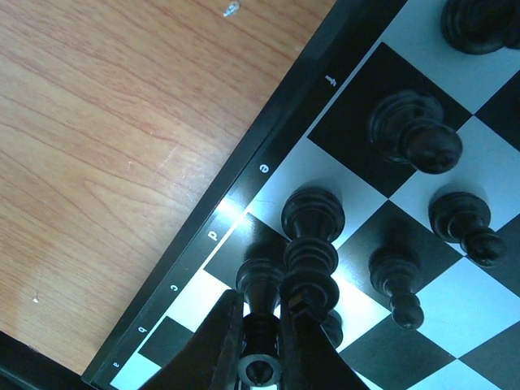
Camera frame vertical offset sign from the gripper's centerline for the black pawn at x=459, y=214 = up
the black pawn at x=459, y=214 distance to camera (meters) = 0.087
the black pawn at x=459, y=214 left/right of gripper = right
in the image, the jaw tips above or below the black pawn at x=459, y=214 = below
